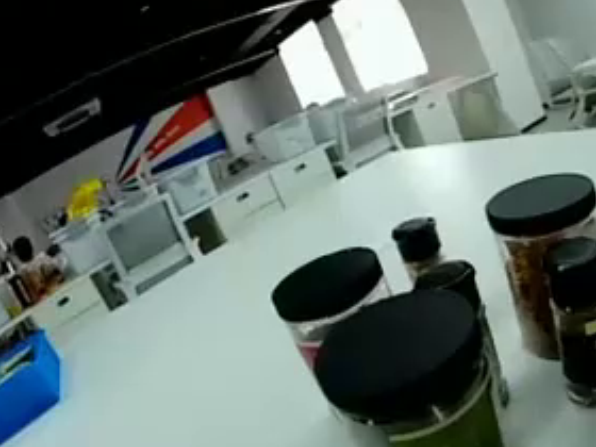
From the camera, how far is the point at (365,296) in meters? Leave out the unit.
0.30
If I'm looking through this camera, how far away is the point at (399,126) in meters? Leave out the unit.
3.21
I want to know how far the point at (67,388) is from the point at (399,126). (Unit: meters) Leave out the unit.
2.93
